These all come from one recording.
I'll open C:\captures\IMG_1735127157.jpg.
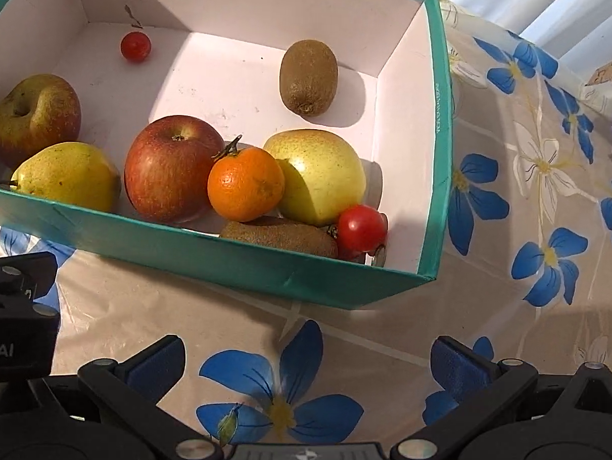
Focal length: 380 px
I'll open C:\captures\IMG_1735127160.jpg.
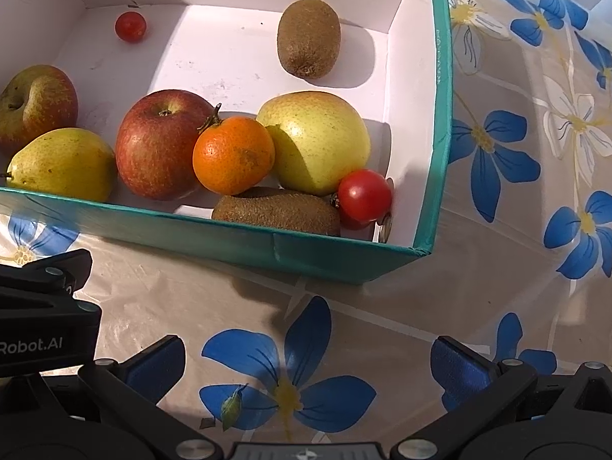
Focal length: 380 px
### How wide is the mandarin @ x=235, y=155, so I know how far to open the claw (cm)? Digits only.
4.0

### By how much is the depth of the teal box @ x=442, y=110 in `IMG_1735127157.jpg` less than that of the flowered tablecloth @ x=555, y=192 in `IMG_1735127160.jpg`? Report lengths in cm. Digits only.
7.4

